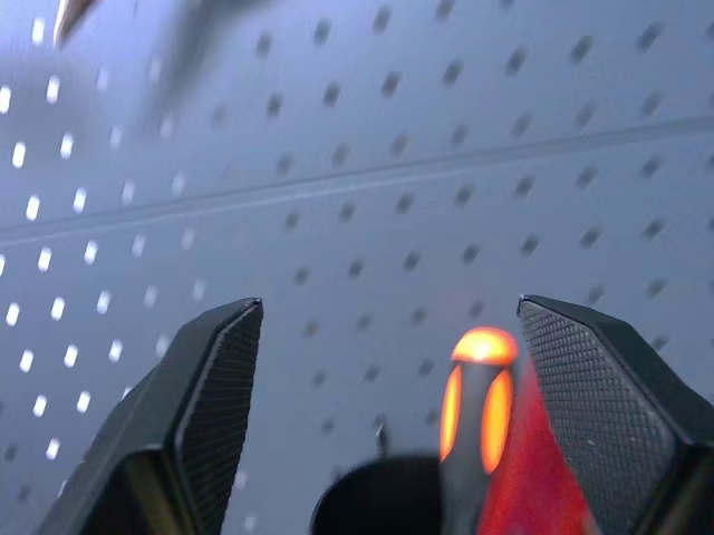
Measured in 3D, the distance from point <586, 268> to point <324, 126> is 0.136 meters.
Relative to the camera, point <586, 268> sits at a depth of 0.201 meters.
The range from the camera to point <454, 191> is 0.200 meters.
